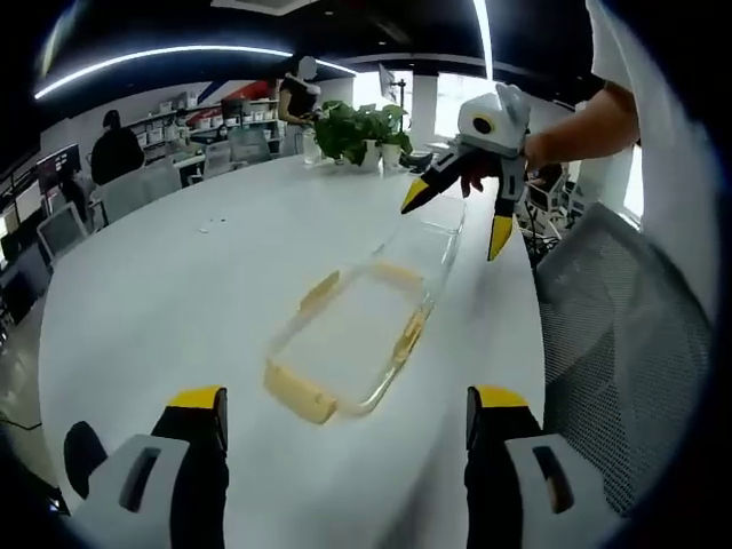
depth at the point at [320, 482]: 4.6 in.
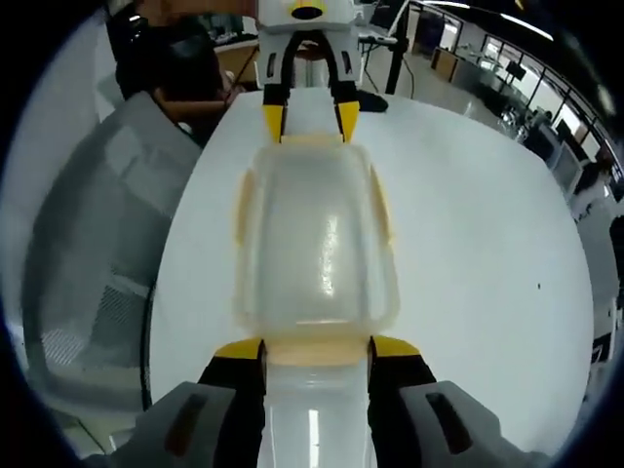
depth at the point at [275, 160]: 8.9 in.
